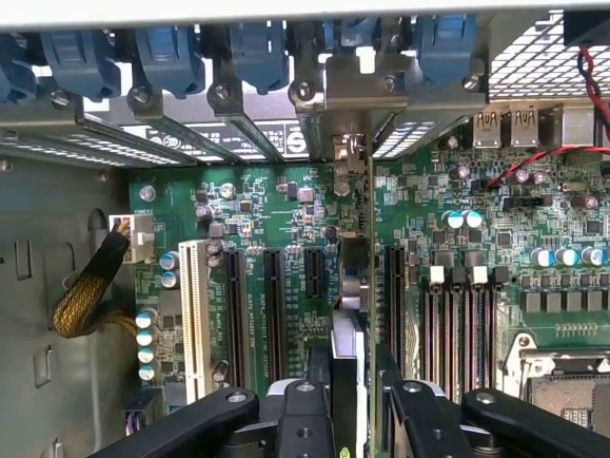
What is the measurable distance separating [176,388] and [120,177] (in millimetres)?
114

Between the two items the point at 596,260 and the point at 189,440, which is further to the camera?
the point at 596,260

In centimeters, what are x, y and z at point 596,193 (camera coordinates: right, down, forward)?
(14.9, -1.8, 20.6)

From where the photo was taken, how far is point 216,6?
0.062m

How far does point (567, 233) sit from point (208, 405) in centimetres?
19.5

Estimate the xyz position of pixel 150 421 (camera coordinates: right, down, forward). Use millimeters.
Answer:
(-76, 94, 202)

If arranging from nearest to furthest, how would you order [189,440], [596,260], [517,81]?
1. [189,440]
2. [517,81]
3. [596,260]

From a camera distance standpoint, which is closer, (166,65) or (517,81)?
(166,65)

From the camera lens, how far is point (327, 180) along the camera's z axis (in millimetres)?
212

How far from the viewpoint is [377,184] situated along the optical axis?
0.692 ft

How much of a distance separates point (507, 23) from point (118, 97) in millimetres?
94

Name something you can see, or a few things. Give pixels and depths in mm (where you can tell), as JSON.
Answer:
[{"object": "green motherboard", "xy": [475, 179], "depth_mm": 208}, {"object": "CPU socket", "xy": [582, 386], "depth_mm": 209}, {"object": "gpu", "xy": [351, 286]}, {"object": "yellow sleeved cable", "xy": [84, 294]}]

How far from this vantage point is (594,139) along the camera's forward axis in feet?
0.584

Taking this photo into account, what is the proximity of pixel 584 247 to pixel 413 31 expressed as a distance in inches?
6.85

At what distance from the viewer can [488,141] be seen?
0.193 meters

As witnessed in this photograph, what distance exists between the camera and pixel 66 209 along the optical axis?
7.04 inches

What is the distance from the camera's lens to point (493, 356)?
0.210 m

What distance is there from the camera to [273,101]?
4.20 inches
